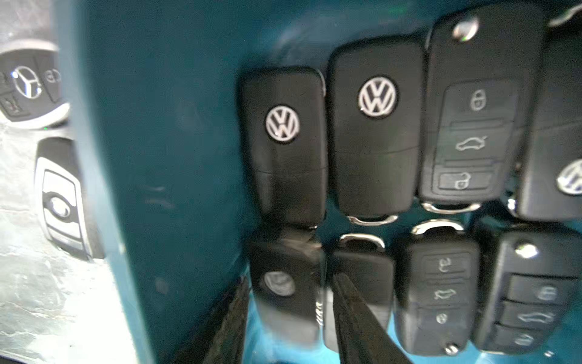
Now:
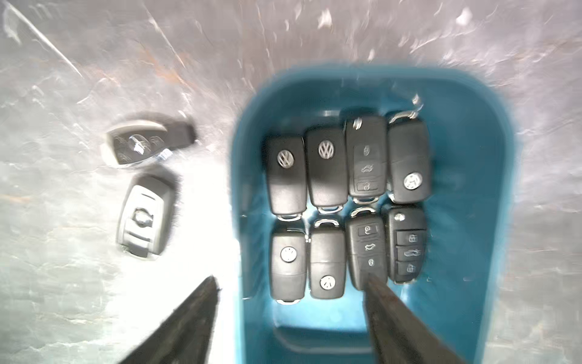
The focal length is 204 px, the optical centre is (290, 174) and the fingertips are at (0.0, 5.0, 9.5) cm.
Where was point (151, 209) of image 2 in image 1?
[68, 195]
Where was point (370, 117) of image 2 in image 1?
[504, 10]
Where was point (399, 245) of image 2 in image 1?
[512, 301]
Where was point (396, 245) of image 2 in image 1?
[504, 299]
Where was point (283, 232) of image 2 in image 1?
[271, 242]
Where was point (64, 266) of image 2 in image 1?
[6, 255]
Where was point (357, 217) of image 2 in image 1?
[426, 237]
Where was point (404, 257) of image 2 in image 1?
[516, 321]
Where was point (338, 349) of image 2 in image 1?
out of view
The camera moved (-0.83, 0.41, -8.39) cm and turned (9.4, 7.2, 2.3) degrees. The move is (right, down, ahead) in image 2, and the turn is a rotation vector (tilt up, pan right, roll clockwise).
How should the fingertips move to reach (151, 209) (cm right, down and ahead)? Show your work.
Same point in image 1: (68, 195)
Lens distortion: small
Without the rotation = (68, 195) rotated by (-9.4, -7.2, -2.3) degrees = (-6, 248)
Disparity in x = -6 − 151 = -157 px
Pixels from centre = -6 − 290 = -296 px
Depth = (focal length × move right − pixels from centre × move ahead) ÷ disparity = (204 × (-0.83) − (-296) × (-8.39)) ÷ (-157) = (-169.32 − 2483.44) ÷ (-157) = -2652.76 ÷ (-157) = 16.9 cm
Right of the camera ≈ -11.5 cm
Down from the camera ≈ 2.7 cm
Offset = (right, down, depth) − fingertips = (-11.5, 2.7, 16.9) − (0.0, 5.0, 9.5) = (-11.5, -2.3, 7.4) cm
Would the fingertips close on that exact spot? no
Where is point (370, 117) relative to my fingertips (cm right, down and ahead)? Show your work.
Same point in image 1: (504, 10)
Lens distortion: small
Without the rotation = (504, 10) rotated by (-9.4, -7.2, -2.3) degrees = (434, 66)
Disparity in x = 434 − 370 = 64 px
Pixels from centre = 434 − 290 = 144 px
Depth = (focal length × move right − pixels from centre × move ahead) ÷ disparity = (204 × (-0.83) − 144 × (-8.39)) ÷ 64 = (-169.32 − (-1208.16)) ÷ 64 = 1038.84 ÷ 64 = 16.2 cm
Right of the camera ≈ 6.4 cm
Down from the camera ≈ -4.2 cm
Offset = (right, down, depth) − fingertips = (6.4, -4.2, 16.2) − (0.0, 5.0, 9.5) = (6.4, -9.2, 6.7) cm
Would the fingertips close on that exact spot? no
